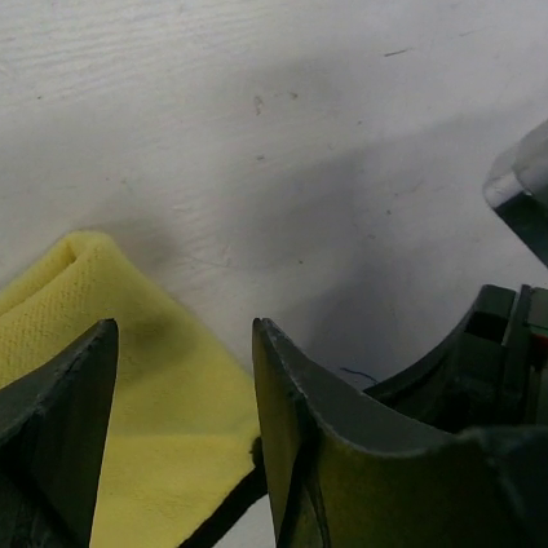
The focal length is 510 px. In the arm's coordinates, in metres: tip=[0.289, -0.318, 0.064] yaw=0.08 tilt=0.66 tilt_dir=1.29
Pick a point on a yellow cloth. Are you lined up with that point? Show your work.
Yellow cloth: pixel (184, 428)
Going straight down, the gripper lands at: (155, 273)
Offset right in the image ≈ 0.008 m
Offset up in the image ≈ -0.062 m
Image right, in the arm's axes = (cos(yaw), sin(yaw)) = (cos(0.08), sin(0.08)) = (0.997, 0.080)
Image up, in the arm's axes = (-sin(yaw), cos(yaw)) = (-0.080, 0.997)
Move = offset right × image right + offset up × image up = 0.008 × (0.997, 0.080) + (-0.062) × (-0.080, 0.997) = (0.013, -0.061) m
Target = tip + move = (0.289, -0.318) + (0.013, -0.061) = (0.302, -0.379) m
Length of the move = √(0.013² + (-0.061)²) = 0.062 m
Lined up (within 0.02 m)? 0.062 ≥ 0.02, so no
